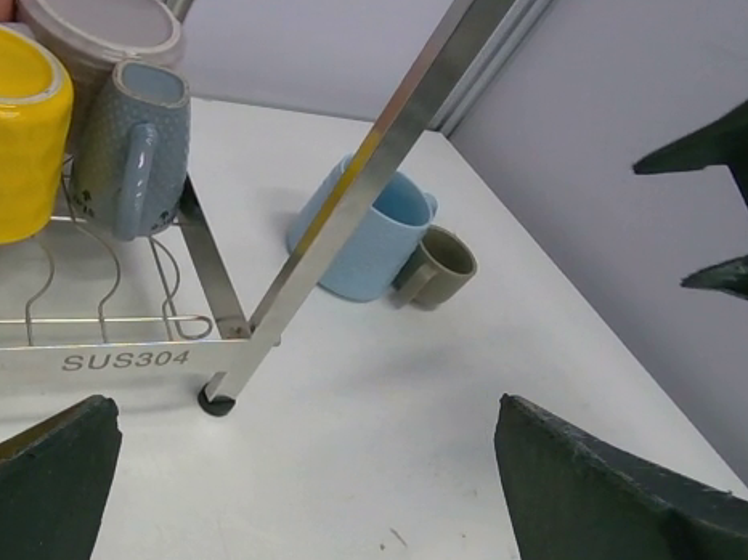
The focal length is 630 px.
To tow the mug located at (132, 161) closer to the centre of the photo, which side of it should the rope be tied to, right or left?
right
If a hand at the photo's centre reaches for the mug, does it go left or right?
left
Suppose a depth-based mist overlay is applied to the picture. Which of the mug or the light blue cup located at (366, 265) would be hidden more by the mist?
the light blue cup
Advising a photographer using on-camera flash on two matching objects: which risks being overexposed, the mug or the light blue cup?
the mug
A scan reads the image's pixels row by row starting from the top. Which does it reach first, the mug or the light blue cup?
the mug
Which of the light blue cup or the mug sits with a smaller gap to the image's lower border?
the light blue cup
